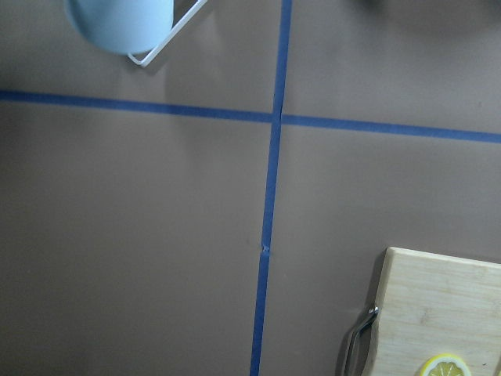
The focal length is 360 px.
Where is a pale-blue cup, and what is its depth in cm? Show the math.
Position in the image: (122, 24)
Edge pixels: (76, 27), (171, 27)
Size in pixels = 171 - 76 = 95 px
True size ≈ 6.5 cm
Distance = focal length · true size / size in pixels = 360 · 6.5 / 95 = 24.6 cm
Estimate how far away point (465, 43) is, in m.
0.36
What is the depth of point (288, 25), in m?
0.36
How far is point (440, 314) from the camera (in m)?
0.37
